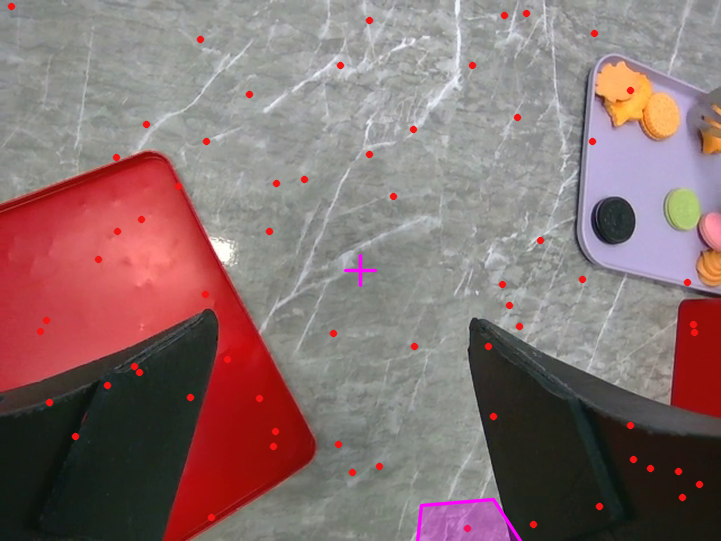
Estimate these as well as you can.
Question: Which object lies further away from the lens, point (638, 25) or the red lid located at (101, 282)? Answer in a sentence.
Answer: Point (638, 25) is farther.

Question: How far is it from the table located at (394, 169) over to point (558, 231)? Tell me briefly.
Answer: Somewhere around 172 mm.

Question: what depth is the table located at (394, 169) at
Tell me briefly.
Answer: 369 mm.

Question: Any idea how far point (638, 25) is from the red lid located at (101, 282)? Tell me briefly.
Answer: 578 mm

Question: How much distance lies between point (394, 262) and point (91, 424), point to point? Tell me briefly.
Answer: Just about 294 mm.

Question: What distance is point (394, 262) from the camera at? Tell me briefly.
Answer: About 362 mm from the camera.

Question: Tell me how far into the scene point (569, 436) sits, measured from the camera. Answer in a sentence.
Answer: Point (569, 436) sits about 79 mm away.

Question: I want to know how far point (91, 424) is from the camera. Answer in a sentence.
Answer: I'd say 81 mm.

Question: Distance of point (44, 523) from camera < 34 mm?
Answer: no

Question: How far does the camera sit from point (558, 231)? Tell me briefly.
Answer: Maybe 416 mm.

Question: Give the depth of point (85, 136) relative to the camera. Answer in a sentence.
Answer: I'd say 298 mm.

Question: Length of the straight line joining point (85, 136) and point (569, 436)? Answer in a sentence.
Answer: My estimate is 338 mm.

